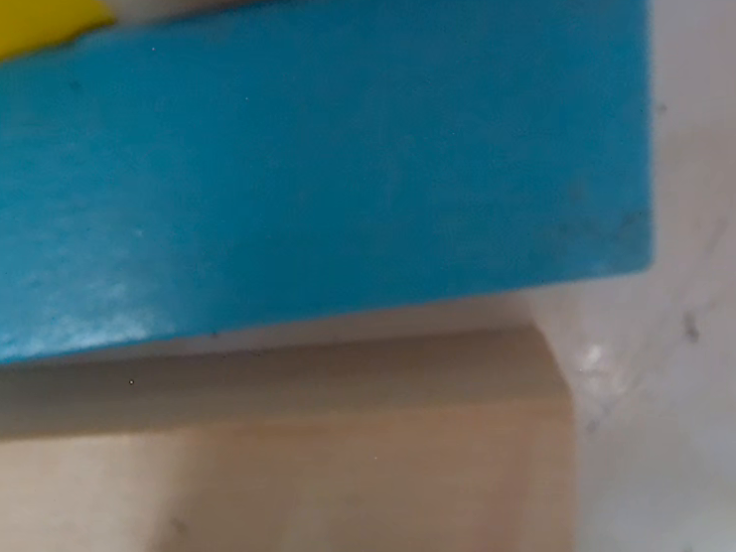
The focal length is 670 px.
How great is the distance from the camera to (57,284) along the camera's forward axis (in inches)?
2.57

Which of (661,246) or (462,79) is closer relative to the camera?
(462,79)

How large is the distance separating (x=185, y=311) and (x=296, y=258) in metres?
0.013

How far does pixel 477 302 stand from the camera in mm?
83

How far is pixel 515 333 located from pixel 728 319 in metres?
0.026

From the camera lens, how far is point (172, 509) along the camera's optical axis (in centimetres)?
7.5

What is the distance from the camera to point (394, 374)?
0.077 m

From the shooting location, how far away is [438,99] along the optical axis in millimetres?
59

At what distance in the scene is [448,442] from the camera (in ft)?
0.237

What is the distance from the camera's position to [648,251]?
6.5 cm

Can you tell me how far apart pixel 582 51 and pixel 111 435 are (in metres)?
0.059

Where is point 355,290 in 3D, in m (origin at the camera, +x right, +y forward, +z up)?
(-0.002, 0.066, -0.001)

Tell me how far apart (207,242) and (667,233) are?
0.053 metres

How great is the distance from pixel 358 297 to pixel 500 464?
0.023 m

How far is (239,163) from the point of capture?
61 millimetres

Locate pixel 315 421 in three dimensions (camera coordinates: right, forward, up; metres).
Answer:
(-0.006, 0.071, -0.014)

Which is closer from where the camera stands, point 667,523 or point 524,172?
point 524,172

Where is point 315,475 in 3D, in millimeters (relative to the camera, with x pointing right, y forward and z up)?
(-6, 74, -20)

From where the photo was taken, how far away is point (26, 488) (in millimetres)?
74

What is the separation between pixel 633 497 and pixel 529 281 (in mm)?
44
